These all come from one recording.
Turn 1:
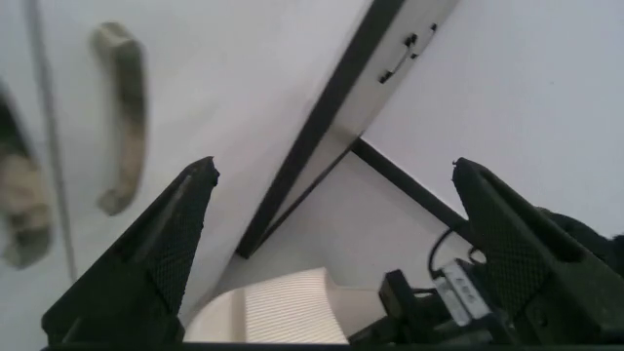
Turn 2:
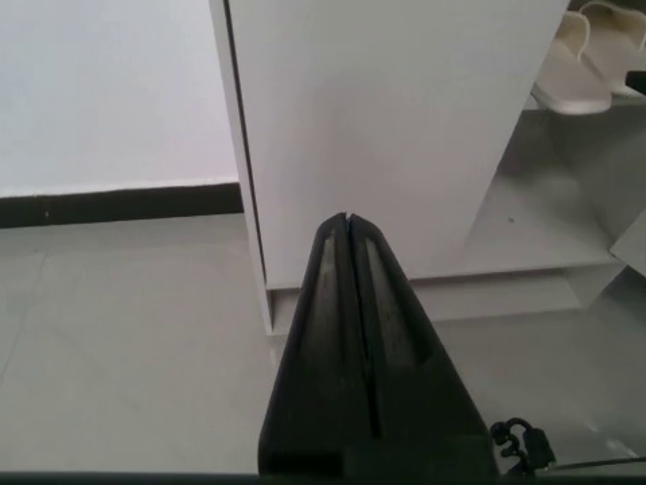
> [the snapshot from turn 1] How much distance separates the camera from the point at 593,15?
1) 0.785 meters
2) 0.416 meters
1)
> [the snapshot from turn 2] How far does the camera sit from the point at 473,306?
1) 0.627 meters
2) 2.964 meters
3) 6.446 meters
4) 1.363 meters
1)
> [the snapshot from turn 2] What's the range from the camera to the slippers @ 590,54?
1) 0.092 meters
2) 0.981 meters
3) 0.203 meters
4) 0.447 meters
4)
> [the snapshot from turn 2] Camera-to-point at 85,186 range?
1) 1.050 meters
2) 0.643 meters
2)
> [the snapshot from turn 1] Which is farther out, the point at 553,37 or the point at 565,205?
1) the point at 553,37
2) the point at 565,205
2)
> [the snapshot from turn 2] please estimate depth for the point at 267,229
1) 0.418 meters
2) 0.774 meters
1)
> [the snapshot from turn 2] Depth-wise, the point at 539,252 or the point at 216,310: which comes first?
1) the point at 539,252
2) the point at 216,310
1)
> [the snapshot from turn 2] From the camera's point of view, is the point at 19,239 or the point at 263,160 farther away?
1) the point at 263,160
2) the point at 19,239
2)
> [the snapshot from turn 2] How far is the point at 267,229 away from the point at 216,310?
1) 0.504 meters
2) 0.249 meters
2)
